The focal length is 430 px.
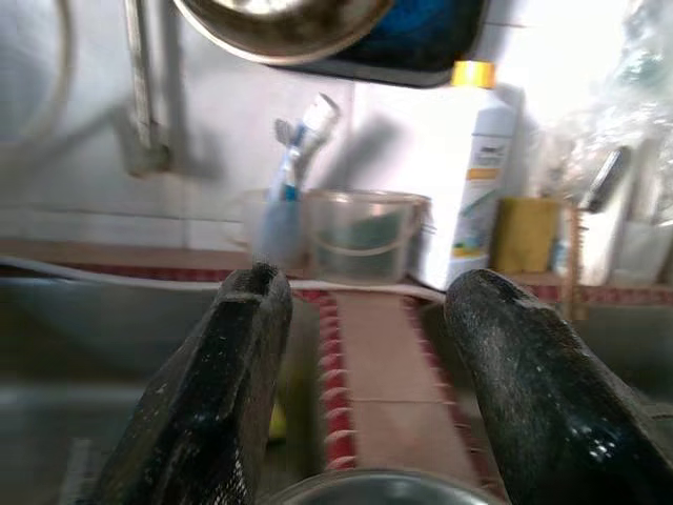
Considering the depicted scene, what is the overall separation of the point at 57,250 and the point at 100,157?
0.375 ft

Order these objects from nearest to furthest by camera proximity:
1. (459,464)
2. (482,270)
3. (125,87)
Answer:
(482,270) → (459,464) → (125,87)

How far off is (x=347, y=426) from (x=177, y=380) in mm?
210

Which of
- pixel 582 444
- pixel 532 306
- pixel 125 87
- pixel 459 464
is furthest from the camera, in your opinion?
pixel 125 87

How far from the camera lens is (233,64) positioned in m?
0.447

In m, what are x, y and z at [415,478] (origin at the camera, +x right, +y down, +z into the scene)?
(0.033, 0.099, 0.183)

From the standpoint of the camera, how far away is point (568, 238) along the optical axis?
19.15 inches

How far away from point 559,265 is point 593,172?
0.413ft

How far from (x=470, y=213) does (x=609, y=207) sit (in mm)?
163

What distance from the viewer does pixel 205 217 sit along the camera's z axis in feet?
1.637

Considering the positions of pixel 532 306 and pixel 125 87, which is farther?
pixel 125 87

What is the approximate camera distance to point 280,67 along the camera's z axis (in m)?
0.450

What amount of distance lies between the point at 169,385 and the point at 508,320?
5.7cm

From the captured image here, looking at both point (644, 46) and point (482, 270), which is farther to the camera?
point (644, 46)

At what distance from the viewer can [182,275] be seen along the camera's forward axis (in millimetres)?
438

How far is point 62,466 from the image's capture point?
393 mm

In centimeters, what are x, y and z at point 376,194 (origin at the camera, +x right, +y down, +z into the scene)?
(4.0, -6.1, 45.8)

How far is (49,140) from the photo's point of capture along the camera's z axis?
1.496 ft

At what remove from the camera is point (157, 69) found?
0.440m

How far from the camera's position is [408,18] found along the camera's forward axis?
0.398 meters

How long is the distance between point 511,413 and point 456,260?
0.366 m

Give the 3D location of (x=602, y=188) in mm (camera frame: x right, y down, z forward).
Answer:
(266, -63, 427)

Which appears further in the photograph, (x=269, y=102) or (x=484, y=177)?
(x=269, y=102)
